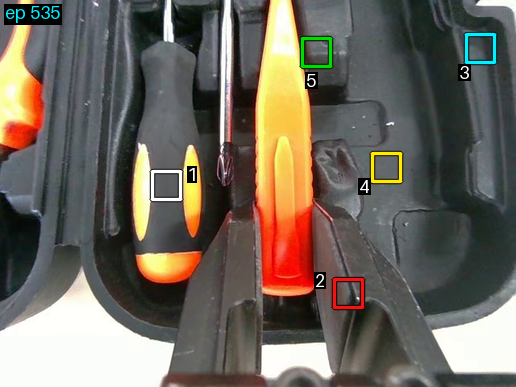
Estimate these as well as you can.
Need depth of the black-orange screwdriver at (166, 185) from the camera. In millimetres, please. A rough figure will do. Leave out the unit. 104
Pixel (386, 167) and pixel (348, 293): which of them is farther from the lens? pixel (386, 167)
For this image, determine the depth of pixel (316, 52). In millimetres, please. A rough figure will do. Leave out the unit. 112
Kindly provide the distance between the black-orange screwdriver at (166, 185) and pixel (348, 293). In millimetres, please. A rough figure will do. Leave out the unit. 68
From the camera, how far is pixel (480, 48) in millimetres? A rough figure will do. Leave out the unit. 113
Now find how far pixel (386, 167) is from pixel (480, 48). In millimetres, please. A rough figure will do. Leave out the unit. 53
